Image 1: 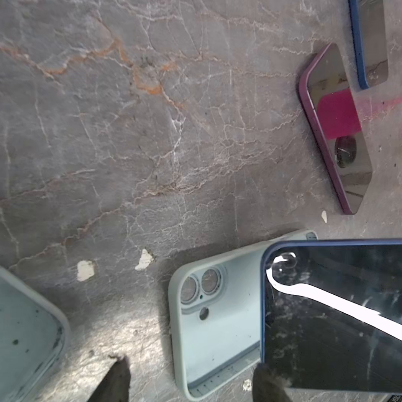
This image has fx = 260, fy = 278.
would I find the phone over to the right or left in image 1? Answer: right
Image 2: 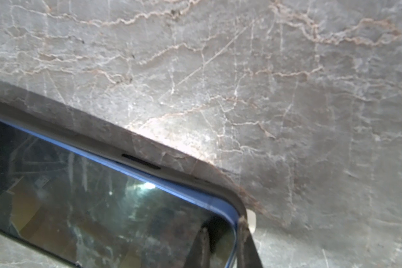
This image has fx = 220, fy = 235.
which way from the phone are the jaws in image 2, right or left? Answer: right
